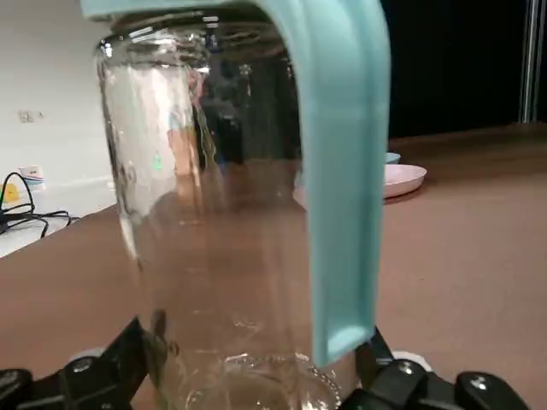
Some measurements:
[request] how far away is the surface at x=297, y=78 from the surface at x=479, y=47
[reply] 1318 millimeters
[request] What's the distance to the surface at x=479, y=47 from the camera position?
[reply] 1090 millimeters
[request] The surface at x=243, y=251 is how far from the camera?
[reply] 106 millimeters
